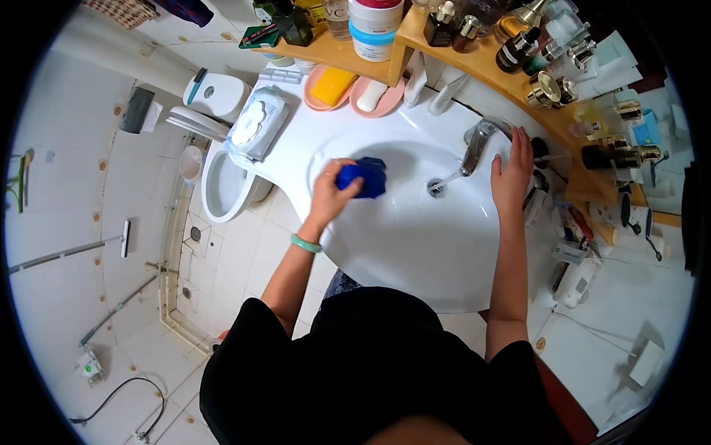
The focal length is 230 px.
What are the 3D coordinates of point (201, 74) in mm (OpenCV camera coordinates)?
(-642, -617, 658)

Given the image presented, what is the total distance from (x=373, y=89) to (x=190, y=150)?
56.00 inches

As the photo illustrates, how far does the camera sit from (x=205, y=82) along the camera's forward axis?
2.217 ft

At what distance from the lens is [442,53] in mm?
198

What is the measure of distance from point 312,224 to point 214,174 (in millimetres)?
1095

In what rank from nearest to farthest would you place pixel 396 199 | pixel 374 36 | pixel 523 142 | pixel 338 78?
pixel 374 36 → pixel 523 142 → pixel 338 78 → pixel 396 199

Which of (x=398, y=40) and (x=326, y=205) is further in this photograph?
(x=326, y=205)

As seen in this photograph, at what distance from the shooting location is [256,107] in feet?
1.558

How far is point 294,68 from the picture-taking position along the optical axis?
514mm

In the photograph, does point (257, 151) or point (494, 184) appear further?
point (257, 151)

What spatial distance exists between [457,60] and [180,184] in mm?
1784

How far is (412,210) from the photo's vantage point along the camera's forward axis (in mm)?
643

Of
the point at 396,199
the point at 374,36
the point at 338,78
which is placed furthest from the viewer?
the point at 396,199

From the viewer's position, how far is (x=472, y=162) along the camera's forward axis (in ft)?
1.410

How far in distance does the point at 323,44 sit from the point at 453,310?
0.693m

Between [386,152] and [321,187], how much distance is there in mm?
344

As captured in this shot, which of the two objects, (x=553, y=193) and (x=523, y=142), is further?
(x=553, y=193)

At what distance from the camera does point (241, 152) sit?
1.639ft

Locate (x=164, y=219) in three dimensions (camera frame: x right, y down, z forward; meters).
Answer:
(-1.403, -0.002, 1.272)

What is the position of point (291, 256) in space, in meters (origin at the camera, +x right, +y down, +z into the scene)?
(-0.107, 0.065, 0.392)

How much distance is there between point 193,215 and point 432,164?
1846mm

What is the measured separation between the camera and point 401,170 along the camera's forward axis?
67.2cm

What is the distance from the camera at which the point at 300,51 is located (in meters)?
0.334
